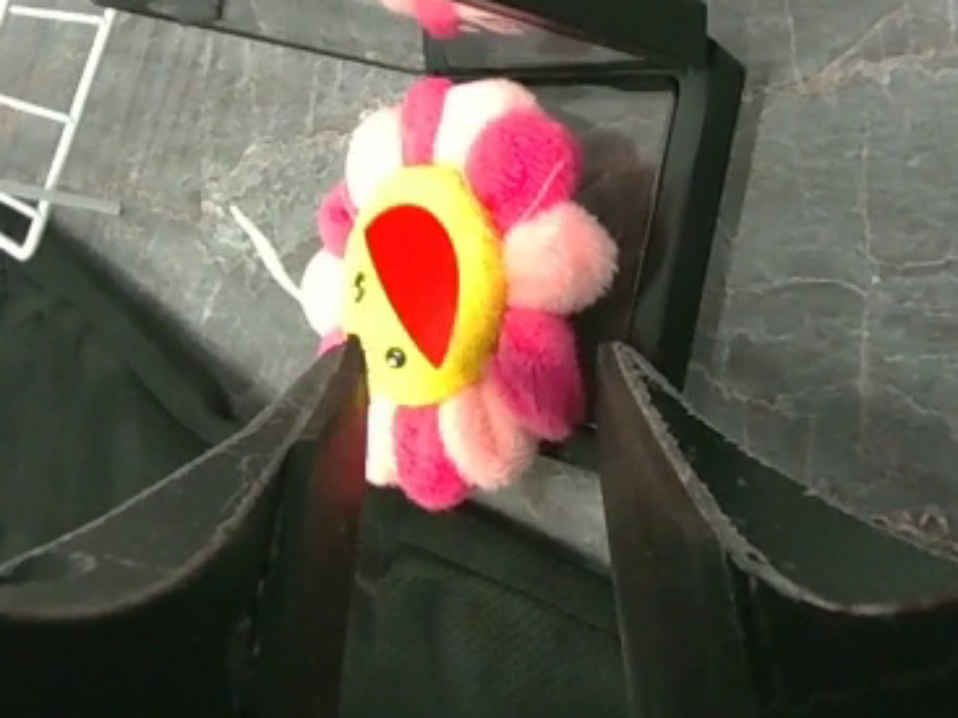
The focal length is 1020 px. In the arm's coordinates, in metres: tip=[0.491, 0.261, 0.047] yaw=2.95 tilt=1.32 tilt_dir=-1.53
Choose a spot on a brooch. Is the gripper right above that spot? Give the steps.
Brooch: at (450, 285)
Where the gripper would land: (527, 382)
Offset right in the image ≈ -0.008 m
Offset up in the image ≈ 0.015 m
Image right, in the arm's axes = (cos(yaw), sin(yaw)) = (cos(2.95), sin(2.95)) = (-0.982, 0.190)
Image up, in the arm's axes = (-sin(yaw), cos(yaw)) = (-0.190, -0.982)
Move = offset right · image right + offset up · image up = -0.008 · (-0.982, 0.190) + 0.015 · (-0.190, -0.982) = (0.005, -0.016) m
New position = tip + move = (0.491, 0.261) + (0.005, -0.016) = (0.496, 0.245) m
Distance to move = √(0.005² + (-0.016)²) = 0.017 m
Lined up (within 0.02 m)? 0.017 < 0.02, so yes
